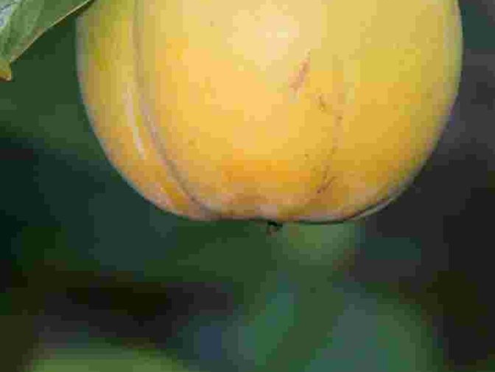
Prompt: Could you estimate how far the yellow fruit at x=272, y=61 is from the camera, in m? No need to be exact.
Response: 0.32 m

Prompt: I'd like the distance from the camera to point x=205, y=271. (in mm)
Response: 569 mm

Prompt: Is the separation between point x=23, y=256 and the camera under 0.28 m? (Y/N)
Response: N

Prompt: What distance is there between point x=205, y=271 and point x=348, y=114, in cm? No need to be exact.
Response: 25 cm

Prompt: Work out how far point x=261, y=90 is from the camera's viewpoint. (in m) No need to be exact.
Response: 0.32 m

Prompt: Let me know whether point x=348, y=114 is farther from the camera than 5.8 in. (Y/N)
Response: Y

